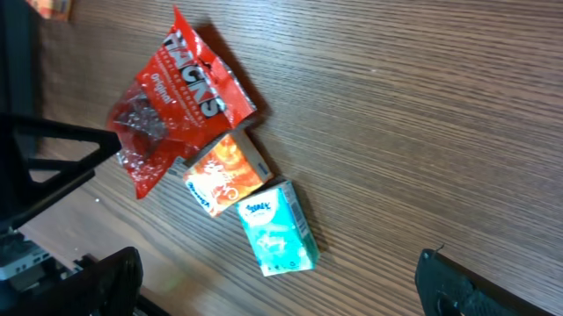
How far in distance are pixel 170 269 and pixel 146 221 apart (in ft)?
0.222

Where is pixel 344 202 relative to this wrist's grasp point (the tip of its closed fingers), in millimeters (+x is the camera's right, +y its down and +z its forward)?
(54, 2, 140)

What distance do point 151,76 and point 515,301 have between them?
0.889 feet

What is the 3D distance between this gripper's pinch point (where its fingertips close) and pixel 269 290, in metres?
0.225

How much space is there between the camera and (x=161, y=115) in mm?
256

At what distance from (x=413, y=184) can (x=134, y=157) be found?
0.806 ft

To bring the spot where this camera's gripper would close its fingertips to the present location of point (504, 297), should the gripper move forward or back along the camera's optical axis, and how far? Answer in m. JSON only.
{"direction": "back", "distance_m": 0.032}

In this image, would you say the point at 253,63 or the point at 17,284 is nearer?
the point at 253,63

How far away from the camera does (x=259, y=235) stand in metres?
0.246

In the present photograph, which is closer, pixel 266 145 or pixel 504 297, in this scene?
pixel 504 297

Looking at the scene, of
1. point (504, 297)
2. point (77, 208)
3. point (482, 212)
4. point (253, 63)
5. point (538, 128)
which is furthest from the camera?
point (77, 208)

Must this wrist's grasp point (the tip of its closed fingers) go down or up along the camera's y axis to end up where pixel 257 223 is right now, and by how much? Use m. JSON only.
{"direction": "down", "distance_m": 0.021}

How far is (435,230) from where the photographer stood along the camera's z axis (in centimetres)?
20.8

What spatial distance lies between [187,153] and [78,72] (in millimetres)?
209

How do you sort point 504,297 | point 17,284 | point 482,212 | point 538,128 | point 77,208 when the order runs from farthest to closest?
point 17,284 > point 77,208 > point 482,212 > point 538,128 > point 504,297

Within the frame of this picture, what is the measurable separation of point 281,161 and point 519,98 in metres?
0.169

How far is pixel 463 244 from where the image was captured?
0.202 meters

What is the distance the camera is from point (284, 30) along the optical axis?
0.225m

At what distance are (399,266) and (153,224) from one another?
0.938 ft

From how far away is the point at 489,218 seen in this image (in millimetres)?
191

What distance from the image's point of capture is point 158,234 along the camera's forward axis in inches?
14.09

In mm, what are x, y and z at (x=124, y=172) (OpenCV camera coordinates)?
(-195, 19, 360)

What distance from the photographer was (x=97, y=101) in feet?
1.157

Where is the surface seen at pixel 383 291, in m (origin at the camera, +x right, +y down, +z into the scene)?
(0.088, 0.113, 0.238)

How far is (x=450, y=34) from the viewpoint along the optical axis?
0.583 feet

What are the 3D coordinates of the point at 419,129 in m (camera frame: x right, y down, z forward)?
(0.098, -0.020, 0.198)

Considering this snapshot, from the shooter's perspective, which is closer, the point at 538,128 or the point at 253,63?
the point at 538,128
